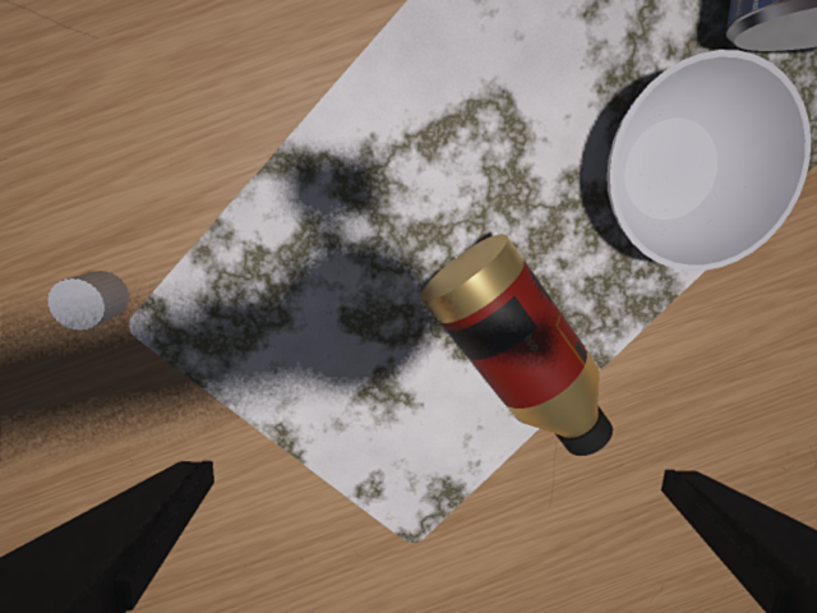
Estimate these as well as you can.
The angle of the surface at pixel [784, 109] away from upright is 20 deg.
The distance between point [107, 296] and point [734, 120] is 34.6 centimetres.
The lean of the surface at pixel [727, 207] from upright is 44 deg.
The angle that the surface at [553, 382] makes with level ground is 0 deg.
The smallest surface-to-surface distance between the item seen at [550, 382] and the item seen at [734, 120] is 4.9 centimetres.
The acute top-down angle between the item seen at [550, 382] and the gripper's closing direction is 51 deg.
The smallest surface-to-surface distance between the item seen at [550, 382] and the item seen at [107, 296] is 16.0 centimetres.
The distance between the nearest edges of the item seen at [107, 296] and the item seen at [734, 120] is 26.1 centimetres.
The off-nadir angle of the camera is 14 deg.
